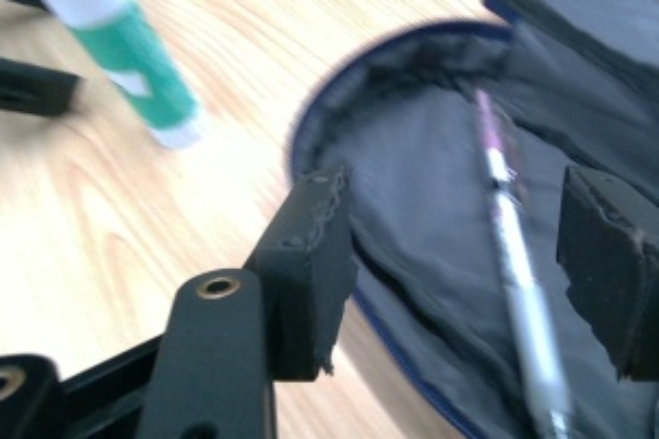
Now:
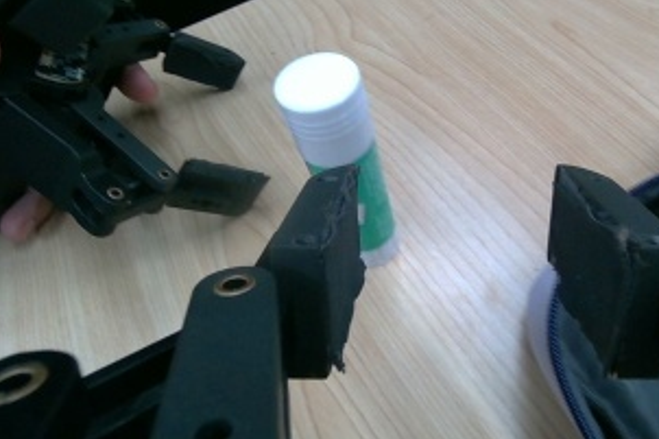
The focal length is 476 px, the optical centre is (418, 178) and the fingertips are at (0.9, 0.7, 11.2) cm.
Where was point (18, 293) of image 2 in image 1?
out of view
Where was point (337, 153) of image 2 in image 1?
[86, 12]
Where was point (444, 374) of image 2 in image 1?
[238, 227]
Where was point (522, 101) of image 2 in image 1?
[336, 2]
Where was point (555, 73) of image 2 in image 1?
out of view
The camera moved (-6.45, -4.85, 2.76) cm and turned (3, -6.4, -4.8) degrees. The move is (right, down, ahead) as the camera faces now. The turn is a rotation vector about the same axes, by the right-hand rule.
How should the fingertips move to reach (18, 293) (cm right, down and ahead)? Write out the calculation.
Same point in image 1: out of view, so can't triangulate
Estimated depth ≈ 21.6 cm
Right of the camera ≈ -18.3 cm
Down from the camera ≈ 5.3 cm
Offset = (right, down, depth) - fingertips = (-18.3, 5.3, 21.6) - (0.9, 0.7, 11.2) = (-19.2, 4.6, 10.4) cm
Between the fingers? no
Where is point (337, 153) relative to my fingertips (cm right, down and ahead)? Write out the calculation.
Same point in image 1: (86, 12)
Lens distortion: small
Without the rotation = (86, 12) rotated by (-3, 6.4, 4.8) degrees = (177, 26)
Disparity in x = 177 - 337 = -160 px
Pixels from centre = 177 - 418 = -241 px
Depth = (focal length * move right - pixels from centre * move ahead) / disparity = (476 * (-6.45) - (-241) * 2.76) / (-160) = (-3070.2 - (-665.16)) / (-160) = -2405.04 / (-160) = 15.0 cm
Right of the camera = (x - centre x) * depth / focal length = (337 - 418) * 15.0 / 476 = -2.6 cm
Down from the camera = (y - centre y) * depth / focal length = (153 - 178) * 15.0 / 476 = -0.8 cm
Offset = (right, down, depth) - fingertips = (-2.6, -0.8, 15.0) - (0.9, 0.7, 11.2) = (-3.5, -1.5, 3.8) cm
Between the fingers? no
